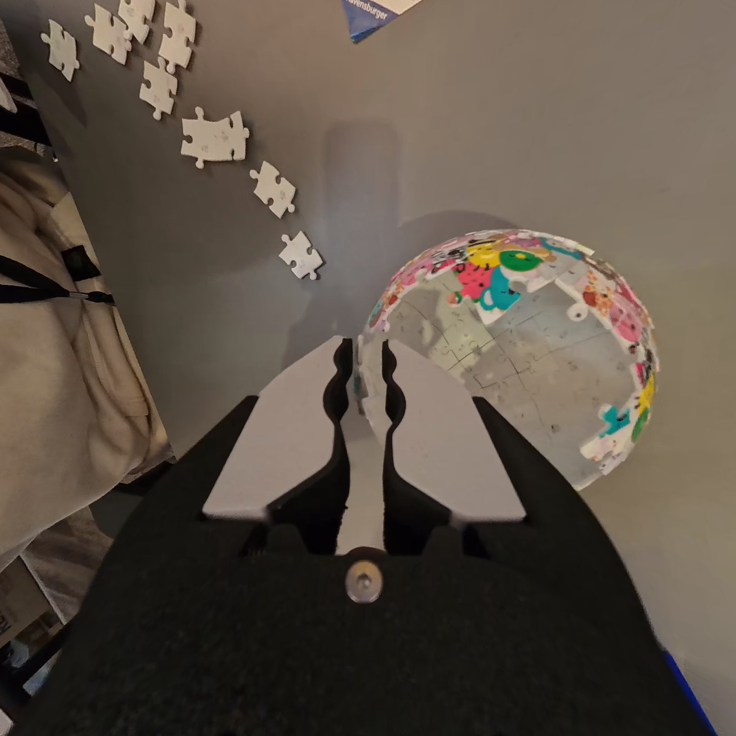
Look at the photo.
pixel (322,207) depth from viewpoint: 22.5cm
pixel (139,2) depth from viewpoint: 21.6cm
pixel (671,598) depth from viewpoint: 23.8cm
